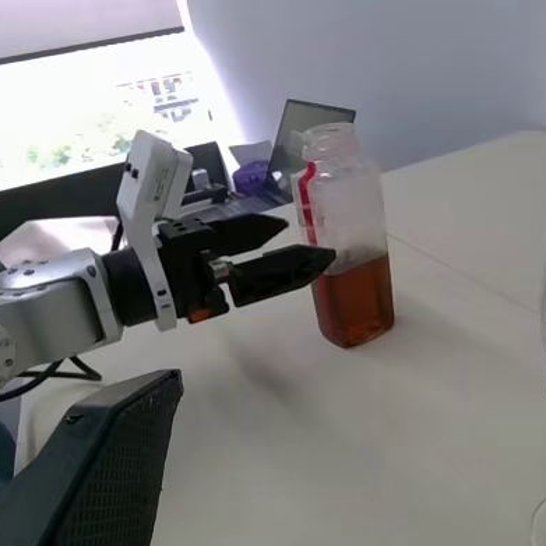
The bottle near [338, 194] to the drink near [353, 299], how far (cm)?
7.9cm

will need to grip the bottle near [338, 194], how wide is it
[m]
0.054m

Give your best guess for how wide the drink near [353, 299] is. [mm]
57mm

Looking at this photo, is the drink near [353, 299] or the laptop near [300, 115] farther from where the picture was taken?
The laptop

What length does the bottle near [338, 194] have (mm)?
158mm

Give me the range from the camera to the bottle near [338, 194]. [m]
0.358m

